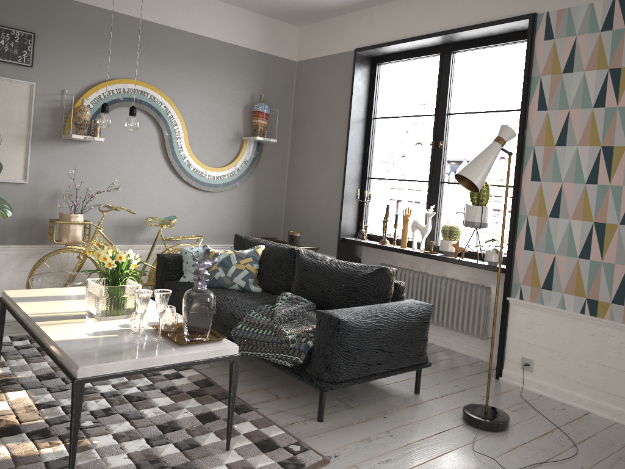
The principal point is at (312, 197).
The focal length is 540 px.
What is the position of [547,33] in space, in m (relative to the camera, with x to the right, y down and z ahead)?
(1.64, -1.14, 3.77)

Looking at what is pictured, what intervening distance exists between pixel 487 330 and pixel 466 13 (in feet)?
8.26

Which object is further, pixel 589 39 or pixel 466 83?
pixel 466 83

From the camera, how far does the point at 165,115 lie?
196 inches

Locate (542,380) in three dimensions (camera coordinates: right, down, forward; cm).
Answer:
(156, 124, 366)

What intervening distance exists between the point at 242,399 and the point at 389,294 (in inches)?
43.9

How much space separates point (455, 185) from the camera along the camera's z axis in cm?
4096

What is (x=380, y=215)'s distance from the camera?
1835 inches

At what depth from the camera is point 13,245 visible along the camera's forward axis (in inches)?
169

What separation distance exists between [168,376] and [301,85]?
11.5 feet

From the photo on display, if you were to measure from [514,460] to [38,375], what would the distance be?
2.67 m

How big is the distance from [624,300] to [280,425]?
2206 mm

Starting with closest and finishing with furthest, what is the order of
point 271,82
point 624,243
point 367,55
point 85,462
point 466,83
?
1. point 85,462
2. point 624,243
3. point 367,55
4. point 271,82
5. point 466,83

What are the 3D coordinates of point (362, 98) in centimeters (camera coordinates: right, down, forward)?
(49, -97, 528)

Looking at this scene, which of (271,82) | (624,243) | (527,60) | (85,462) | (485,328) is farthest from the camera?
(271,82)

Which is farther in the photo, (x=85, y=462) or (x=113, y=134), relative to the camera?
(x=113, y=134)

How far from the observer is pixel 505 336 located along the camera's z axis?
3865mm

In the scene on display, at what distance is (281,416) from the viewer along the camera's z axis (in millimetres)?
2947

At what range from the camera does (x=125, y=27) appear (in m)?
4.73

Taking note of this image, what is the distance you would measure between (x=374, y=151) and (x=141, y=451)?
372 cm

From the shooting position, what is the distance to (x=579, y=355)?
349 cm

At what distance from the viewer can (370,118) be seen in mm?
5316
